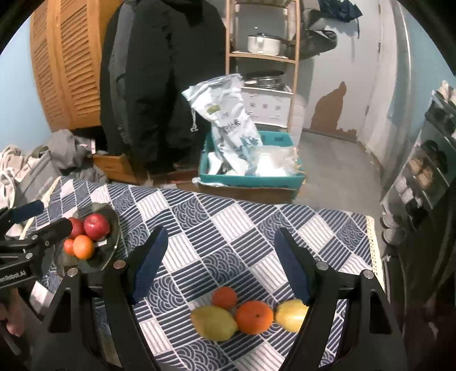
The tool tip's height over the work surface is 24.7 centimetres.
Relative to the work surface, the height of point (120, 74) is 26.6 centimetres.
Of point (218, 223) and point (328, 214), point (328, 214) is higher.
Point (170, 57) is 28.1 centimetres above the work surface.
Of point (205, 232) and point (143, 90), point (143, 90) is higher.
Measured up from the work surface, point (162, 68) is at 25.0 centimetres.
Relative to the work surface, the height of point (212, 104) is 13.5 centimetres.
